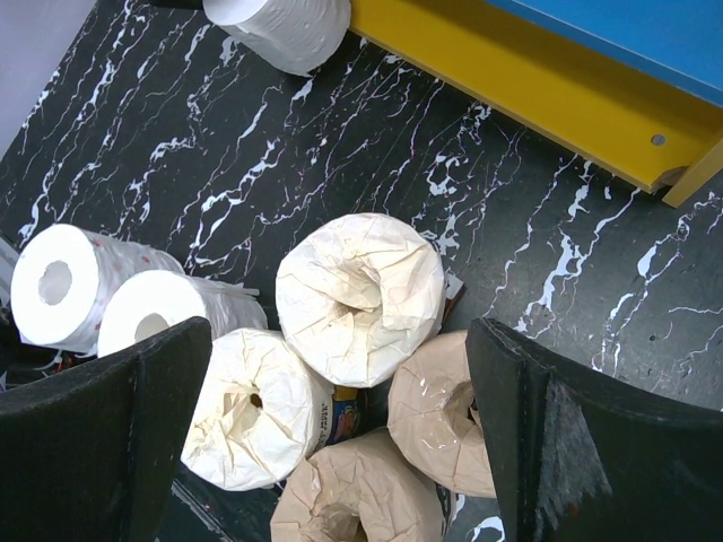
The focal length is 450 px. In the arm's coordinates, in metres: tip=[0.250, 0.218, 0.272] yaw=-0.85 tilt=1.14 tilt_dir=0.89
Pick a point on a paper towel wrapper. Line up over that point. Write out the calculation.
Paper towel wrapper: at (359, 287)
Spot straight below the gripper: (421, 349)
Offset right in the image ≈ -0.043 m
Offset up in the image ≈ 0.043 m
Image right, in the arm's axes = (cos(yaw), sin(yaw)) = (cos(-0.85), sin(-0.85)) = (0.660, -0.751)
Image up, in the arm's axes = (-sin(yaw), cos(yaw)) = (0.751, 0.660)
Move = offset right · image right + offset up · image up = -0.043 · (0.660, -0.751) + 0.043 · (0.751, 0.660) = (0.004, 0.061) m
Goal = tip + move = (0.250, 0.218) + (0.004, 0.061) = (0.254, 0.279) m
Length of the move = √(0.004² + 0.061²) = 0.061 m
Lined up before the move (within 0.02 m)? 0.061 ≥ 0.02, so no
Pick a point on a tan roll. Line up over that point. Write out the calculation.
Tan roll: at (433, 429)
Spot straight below the gripper: (421, 349)
Offset right in the image ≈ 0.005 m
Offset up in the image ≈ -0.048 m
Image right, in the arm's axes = (cos(yaw), sin(yaw)) = (cos(-0.85), sin(-0.85)) = (0.660, -0.751)
Image up, in the arm's axes = (-sin(yaw), cos(yaw)) = (0.751, 0.660)
Move = offset right · image right + offset up · image up = 0.005 · (0.660, -0.751) + (-0.048) · (0.751, 0.660) = (-0.033, -0.035) m
Goal = tip + move = (0.250, 0.218) + (-0.033, -0.035) = (0.217, 0.183) m
Length of the move = √((-0.033)² + (-0.035)²) = 0.048 m
Lined up before the move (within 0.02 m)? 0.048 ≥ 0.02, so no
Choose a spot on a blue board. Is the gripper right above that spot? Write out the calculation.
Blue board: at (667, 38)
Spot straight below the gripper: (421, 349)
Offset right in the image ≈ 0.148 m
Offset up in the image ≈ 0.160 m
Image right, in the arm's axes = (cos(yaw), sin(yaw)) = (cos(-0.85), sin(-0.85)) = (0.660, -0.751)
Image up, in the arm's axes = (-sin(yaw), cos(yaw)) = (0.751, 0.660)
Move = offset right · image right + offset up · image up = 0.148 · (0.660, -0.751) + 0.160 · (0.751, 0.660) = (0.218, -0.006) m
Goal = tip + move = (0.250, 0.218) + (0.218, -0.006) = (0.468, 0.212) m
Length of the move = √(0.218² + (-0.006)²) = 0.218 m
Lined up (within 0.02 m)? 0.218 ≥ 0.02, so no
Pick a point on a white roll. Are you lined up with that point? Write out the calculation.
White roll: at (156, 299)
Spot straight below the gripper: (421, 349)
Offset right in the image ≈ -0.223 m
Offset up in the image ≈ 0.047 m
Image right, in the arm's axes = (cos(yaw), sin(yaw)) = (cos(-0.85), sin(-0.85)) = (0.660, -0.751)
Image up, in the arm's axes = (-sin(yaw), cos(yaw)) = (0.751, 0.660)
Move = offset right · image right + offset up · image up = -0.223 · (0.660, -0.751) + 0.047 · (0.751, 0.660) = (-0.112, 0.198) m
Goal = tip + move = (0.250, 0.218) + (-0.112, 0.198) = (0.138, 0.416) m
Length of the move = √((-0.112)² + 0.198²) = 0.227 m
Lined up (within 0.02 m)? 0.227 ≥ 0.02, so no
